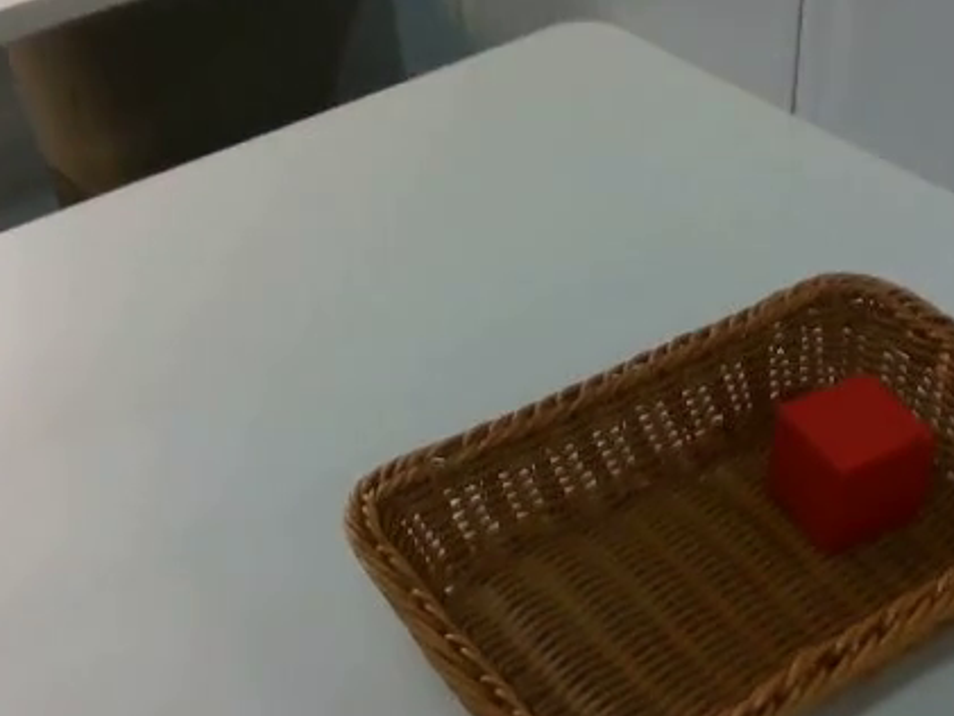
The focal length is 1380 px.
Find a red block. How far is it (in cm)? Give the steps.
Pixel: (853, 449)
Edges: (770, 492), (929, 433)
Span in the image = sqrt((929 - 770)^2 + (492 - 433)^2) = 170 px
True span: about 7.5 cm
Depth = focal length * true span / span in the image = 1380 * 7.5 / 170 = 60.9 cm
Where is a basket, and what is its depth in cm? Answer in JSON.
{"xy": [585, 556], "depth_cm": 60.4}
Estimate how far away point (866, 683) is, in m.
0.570
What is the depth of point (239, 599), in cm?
61.0
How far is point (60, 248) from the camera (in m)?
0.816
